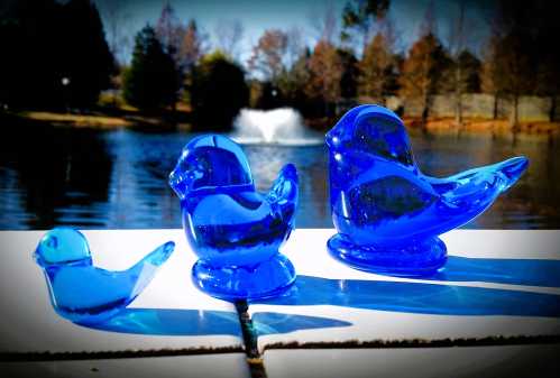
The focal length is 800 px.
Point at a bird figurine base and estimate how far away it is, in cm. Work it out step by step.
Location: (392, 257)
Edges: (329, 251), (446, 260)
Size in the image = √((446 − 329)² + (260 − 251)²) = 117 px
Physical size ≈ 5.2 cm
Distance = focal length × physical size / size in the image = 800 × 5.2 / 117 = 35.6 cm
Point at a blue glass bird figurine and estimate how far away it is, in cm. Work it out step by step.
Location: (398, 195)
Edges: (329, 173), (470, 220)
Size in the image = √((470 − 329)² + (220 − 173)²) = 149 px
Physical size ≈ 6.6 cm
Distance = focal length × physical size / size in the image = 800 × 6.6 / 149 = 35.4 cm
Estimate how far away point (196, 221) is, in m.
0.330
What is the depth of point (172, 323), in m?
0.317
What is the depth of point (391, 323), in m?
0.319
